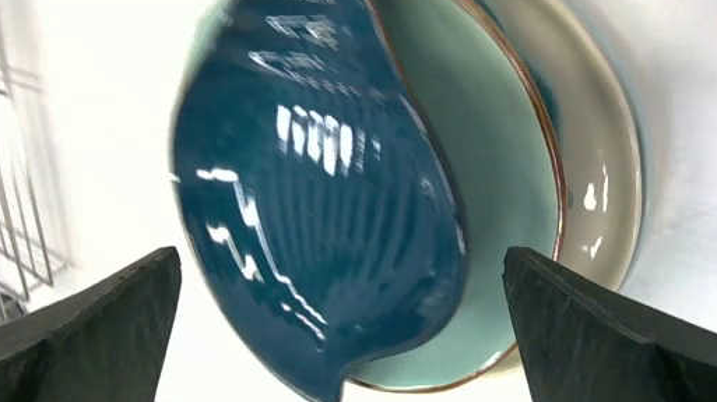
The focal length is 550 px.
How far does the pale green plate at x=494, y=158 sit from the gripper fingertips?
a) 4.8 inches b) 2.9 inches c) 8.1 inches
b) 2.9 inches
How far am I from the cream plate at x=598, y=173, measured at the fingertips?
a) 4.6 inches b) 2.5 inches
a) 4.6 inches
Figure out whether the teal shell-shaped plate at x=313, y=145 lies left or right of the hand.
a) left b) right
a) left
Along the gripper's forward direction, how far do the fingertips have left to the teal shell-shaped plate at x=313, y=145?
a) 1.5 inches b) 2.8 inches
b) 2.8 inches
